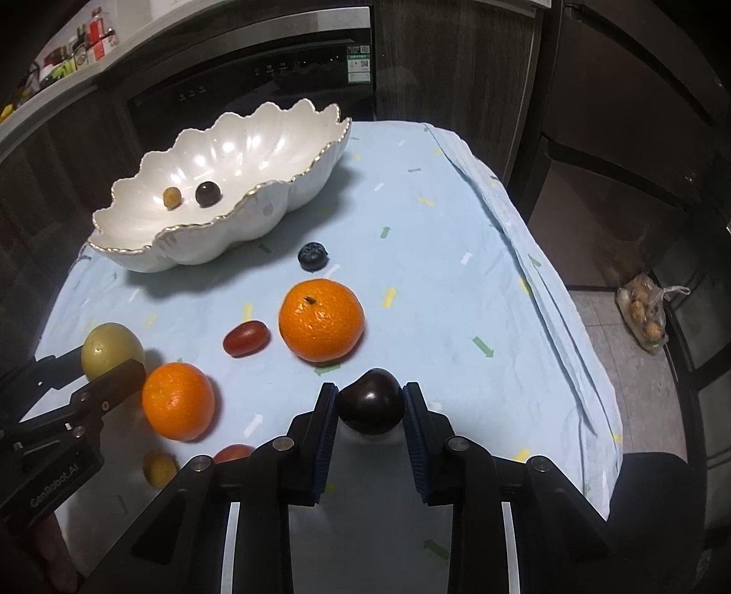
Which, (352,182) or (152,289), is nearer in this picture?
(152,289)

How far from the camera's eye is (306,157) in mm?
269

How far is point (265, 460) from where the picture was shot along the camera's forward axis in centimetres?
6.4

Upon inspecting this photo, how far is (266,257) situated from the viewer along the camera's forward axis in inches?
8.16

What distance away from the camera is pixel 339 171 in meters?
0.28

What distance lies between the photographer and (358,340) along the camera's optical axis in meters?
0.16

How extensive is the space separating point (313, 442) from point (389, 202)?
0.21 meters

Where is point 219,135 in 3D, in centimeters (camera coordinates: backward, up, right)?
(-28.3, 24.3, -20.3)

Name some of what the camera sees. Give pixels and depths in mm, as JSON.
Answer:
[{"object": "dark plum", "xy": [371, 407], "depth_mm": 105}, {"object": "blueberry", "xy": [312, 256], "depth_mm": 189}, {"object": "small yellow fruit", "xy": [159, 469], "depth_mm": 102}]

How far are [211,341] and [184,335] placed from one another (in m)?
0.03

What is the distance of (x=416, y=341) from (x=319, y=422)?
0.09m

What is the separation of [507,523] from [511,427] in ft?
0.17

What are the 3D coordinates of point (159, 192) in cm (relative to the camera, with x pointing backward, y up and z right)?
(-25.4, 15.3, -26.4)

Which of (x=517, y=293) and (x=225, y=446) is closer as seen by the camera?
(x=225, y=446)

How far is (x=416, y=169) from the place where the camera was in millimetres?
269

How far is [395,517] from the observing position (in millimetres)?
107

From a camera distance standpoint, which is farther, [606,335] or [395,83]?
[606,335]

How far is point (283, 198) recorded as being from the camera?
0.17 meters
